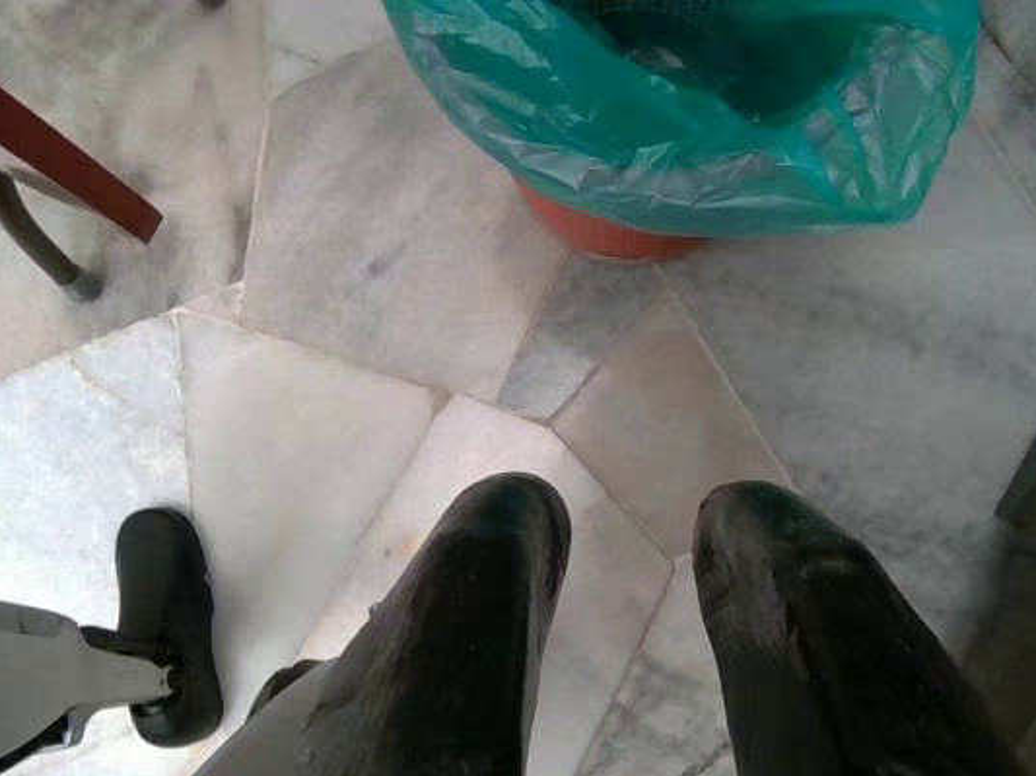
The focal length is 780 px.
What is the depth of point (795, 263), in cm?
63.9
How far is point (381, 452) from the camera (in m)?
0.638
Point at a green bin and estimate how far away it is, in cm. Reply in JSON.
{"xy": [692, 96], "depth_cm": 35.7}
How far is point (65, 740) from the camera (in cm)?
48.2
